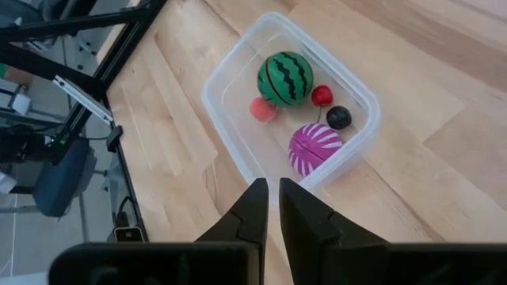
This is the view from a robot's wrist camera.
Prompt: Not the length, the width: how wide is the striped green toy watermelon?
Response: Close to 5.8 cm.

Prompt: Camera distance of the small pink ball seen at <263, 111>?
Response: Its depth is about 31.2 cm.

